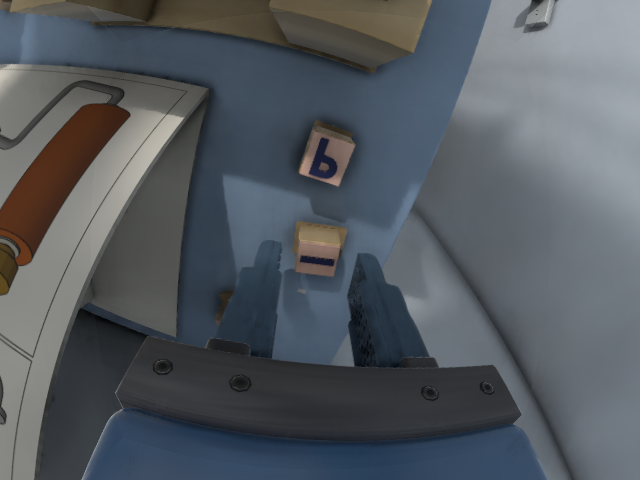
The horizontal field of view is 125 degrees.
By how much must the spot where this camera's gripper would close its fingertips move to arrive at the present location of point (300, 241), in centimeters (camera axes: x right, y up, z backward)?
(-0.8, 1.5, 0.4)

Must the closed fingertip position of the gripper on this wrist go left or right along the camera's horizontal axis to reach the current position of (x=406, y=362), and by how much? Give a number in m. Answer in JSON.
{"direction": "right", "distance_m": 0.028}

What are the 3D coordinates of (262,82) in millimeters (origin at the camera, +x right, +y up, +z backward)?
(-29, 80, -132)

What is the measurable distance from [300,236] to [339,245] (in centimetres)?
2.1

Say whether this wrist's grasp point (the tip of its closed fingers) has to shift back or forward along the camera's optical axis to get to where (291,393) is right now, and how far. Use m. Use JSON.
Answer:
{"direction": "back", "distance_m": 0.098}

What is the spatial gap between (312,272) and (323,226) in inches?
1.10

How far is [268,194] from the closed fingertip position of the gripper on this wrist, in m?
0.050

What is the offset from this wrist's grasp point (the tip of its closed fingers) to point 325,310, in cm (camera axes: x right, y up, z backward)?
(0.6, -3.4, -5.1)

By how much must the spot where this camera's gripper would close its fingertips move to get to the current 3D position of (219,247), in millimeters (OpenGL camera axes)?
(-62, 11, -25)

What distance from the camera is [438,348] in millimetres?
335

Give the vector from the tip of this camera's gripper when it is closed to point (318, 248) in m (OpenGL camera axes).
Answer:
(0.001, 0.012, 0.002)

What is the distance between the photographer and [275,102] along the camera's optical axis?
13.7 centimetres

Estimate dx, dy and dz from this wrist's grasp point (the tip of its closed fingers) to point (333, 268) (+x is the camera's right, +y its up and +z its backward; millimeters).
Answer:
(9, 1, -4)

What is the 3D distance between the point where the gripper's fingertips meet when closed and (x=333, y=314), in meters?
0.066

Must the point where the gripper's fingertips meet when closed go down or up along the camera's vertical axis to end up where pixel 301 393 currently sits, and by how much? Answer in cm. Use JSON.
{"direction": "down", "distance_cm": 1.6}

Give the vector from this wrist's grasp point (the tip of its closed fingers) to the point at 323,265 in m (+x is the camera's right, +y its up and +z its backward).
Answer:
(0.004, 0.002, -0.003)

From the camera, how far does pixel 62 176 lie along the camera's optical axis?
8.1cm

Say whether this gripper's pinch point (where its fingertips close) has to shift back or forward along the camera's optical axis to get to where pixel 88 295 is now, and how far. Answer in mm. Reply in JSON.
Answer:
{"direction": "forward", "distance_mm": 33}

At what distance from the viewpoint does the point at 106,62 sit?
0.382 ft
